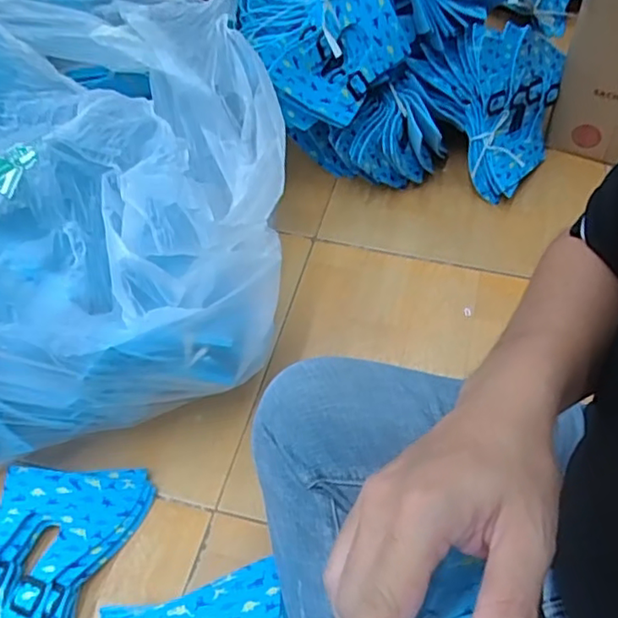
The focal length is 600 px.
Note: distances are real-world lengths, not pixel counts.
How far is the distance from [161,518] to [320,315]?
0.310 metres

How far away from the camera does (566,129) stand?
894 millimetres

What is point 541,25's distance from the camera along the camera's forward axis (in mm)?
1106

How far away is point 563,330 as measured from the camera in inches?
12.15

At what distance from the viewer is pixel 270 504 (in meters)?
0.529

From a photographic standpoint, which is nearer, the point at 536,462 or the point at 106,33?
the point at 536,462

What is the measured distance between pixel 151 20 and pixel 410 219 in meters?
0.426

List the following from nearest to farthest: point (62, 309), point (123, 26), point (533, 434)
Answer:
1. point (533, 434)
2. point (62, 309)
3. point (123, 26)

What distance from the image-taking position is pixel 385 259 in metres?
0.841

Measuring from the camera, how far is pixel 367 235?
33.93 inches

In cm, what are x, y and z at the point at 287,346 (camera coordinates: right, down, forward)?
(-2.6, 4.7, 75.5)

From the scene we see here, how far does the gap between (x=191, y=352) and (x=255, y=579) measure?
0.218 meters

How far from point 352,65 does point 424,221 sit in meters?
0.233

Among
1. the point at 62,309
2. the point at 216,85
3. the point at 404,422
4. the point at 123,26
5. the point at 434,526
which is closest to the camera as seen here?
the point at 434,526

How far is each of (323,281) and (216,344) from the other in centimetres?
26.3

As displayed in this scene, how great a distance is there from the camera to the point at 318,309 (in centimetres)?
79.3

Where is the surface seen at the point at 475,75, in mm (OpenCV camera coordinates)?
(230, -319, 829)

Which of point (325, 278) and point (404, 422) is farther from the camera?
point (325, 278)

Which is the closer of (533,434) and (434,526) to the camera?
(434,526)

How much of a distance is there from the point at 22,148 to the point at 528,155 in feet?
2.178

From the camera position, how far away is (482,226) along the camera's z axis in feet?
2.820

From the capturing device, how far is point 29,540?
24.54 inches

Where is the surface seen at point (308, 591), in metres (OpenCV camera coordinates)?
(0.000, 0.239, 0.500)
